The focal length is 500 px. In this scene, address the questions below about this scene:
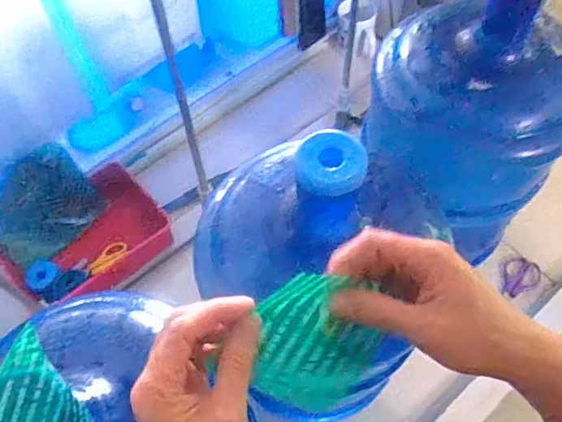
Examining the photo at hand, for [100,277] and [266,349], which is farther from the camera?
[100,277]

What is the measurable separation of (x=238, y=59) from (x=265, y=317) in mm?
828

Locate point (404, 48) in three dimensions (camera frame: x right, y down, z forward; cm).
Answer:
(14.8, -19.5, 60.4)

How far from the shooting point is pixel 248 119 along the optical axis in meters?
1.065

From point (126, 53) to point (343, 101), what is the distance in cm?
38.4

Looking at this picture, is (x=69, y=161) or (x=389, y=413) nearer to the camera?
(x=389, y=413)

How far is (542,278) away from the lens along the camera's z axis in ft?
2.730

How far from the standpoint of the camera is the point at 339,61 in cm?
107.6

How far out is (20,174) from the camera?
810mm

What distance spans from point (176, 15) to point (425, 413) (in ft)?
2.448

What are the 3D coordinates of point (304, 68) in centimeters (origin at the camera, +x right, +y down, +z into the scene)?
(5.2, -31.1, 109.7)

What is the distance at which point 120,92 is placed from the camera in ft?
2.846

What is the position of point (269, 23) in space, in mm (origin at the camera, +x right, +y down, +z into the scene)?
(-25, -391, 1044)

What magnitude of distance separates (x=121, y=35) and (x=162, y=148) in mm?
264

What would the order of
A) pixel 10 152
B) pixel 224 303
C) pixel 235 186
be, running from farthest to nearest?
pixel 10 152
pixel 235 186
pixel 224 303

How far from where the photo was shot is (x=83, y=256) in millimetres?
888

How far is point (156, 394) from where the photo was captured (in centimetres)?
26.9

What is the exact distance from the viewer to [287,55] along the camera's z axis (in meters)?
1.087

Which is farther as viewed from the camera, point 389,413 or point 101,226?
point 101,226

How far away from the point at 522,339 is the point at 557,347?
0.020m

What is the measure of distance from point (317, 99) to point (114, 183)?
45.2cm

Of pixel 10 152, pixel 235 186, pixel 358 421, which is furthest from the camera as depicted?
pixel 10 152

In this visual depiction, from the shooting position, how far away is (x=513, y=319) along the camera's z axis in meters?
0.302
